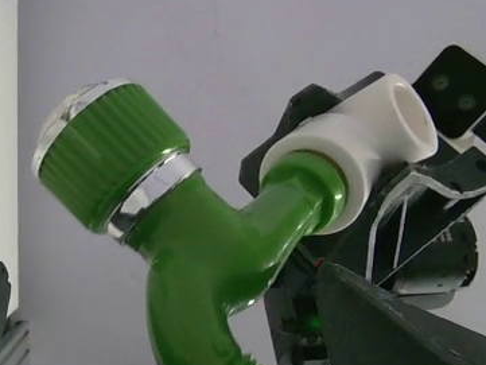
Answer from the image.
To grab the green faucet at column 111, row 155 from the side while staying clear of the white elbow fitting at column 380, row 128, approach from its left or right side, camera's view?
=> left
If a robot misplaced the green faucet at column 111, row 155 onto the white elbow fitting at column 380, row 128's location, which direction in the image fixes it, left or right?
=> left
